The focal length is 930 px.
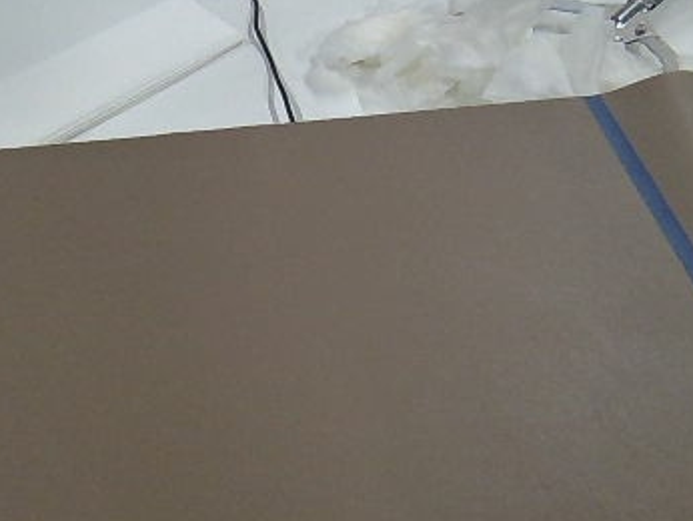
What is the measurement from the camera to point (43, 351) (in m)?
0.387

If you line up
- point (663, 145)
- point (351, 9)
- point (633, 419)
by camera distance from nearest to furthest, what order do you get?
point (633, 419), point (663, 145), point (351, 9)

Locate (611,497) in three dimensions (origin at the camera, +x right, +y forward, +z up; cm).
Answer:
(10.4, 37.0, -9.3)

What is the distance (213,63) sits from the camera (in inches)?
27.34

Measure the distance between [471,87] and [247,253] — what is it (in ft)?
0.940

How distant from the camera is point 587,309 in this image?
0.433m

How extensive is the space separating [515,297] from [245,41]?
0.368m

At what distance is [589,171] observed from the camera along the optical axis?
494 millimetres

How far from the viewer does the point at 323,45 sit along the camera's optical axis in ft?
2.301

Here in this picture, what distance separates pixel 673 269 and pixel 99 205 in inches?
10.84

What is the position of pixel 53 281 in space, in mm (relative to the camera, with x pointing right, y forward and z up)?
(-133, 412, -9)

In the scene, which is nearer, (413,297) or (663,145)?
(413,297)

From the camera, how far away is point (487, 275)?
0.441m

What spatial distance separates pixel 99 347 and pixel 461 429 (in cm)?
15.7

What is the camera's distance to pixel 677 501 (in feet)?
1.220

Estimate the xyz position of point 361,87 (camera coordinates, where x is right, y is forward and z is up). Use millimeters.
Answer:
(10, 678, 123)

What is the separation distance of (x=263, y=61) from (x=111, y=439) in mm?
404

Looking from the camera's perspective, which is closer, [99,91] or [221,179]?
[221,179]

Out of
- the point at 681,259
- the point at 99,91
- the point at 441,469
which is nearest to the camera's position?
the point at 441,469

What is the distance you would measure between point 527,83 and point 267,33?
0.657 feet

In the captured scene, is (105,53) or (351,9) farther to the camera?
(351,9)

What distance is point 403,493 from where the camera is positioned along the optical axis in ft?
1.185

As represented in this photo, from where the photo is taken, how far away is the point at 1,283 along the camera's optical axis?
1.341 feet
